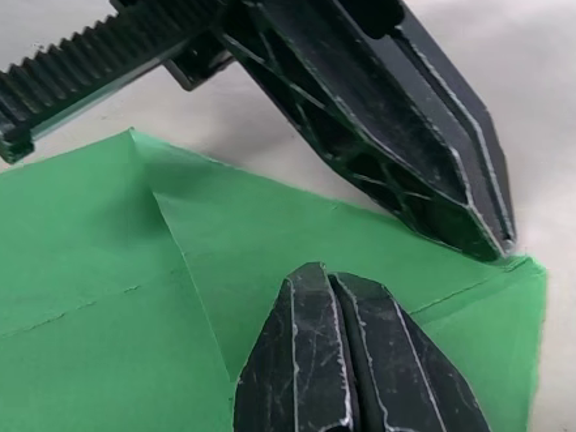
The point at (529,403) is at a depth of 9.5 cm.
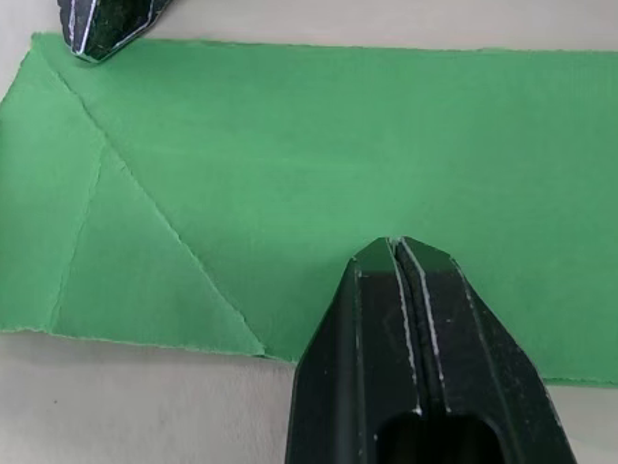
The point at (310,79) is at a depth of 12.5 cm.
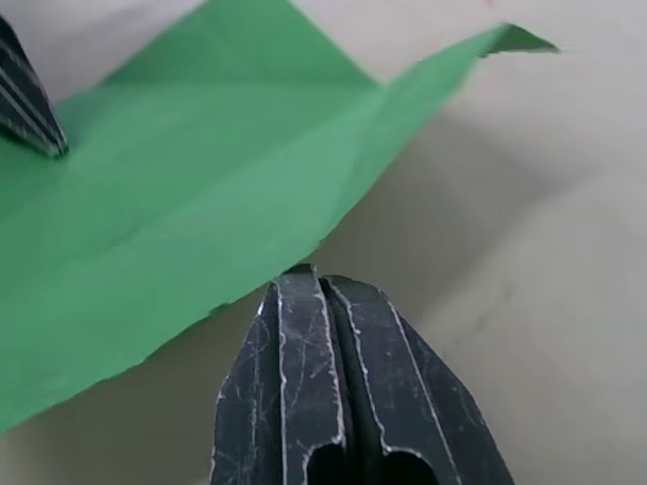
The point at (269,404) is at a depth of 6.4 cm.
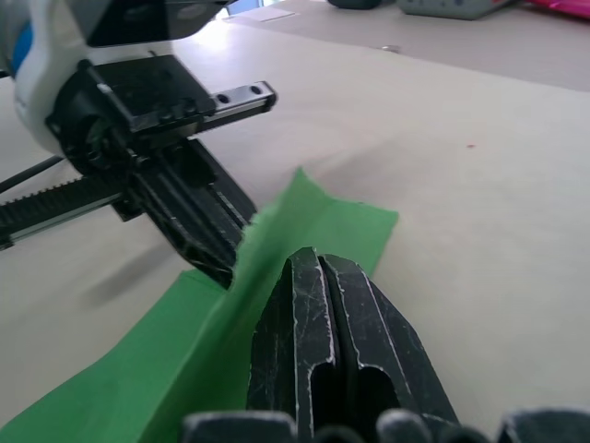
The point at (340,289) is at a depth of 7.2 cm.
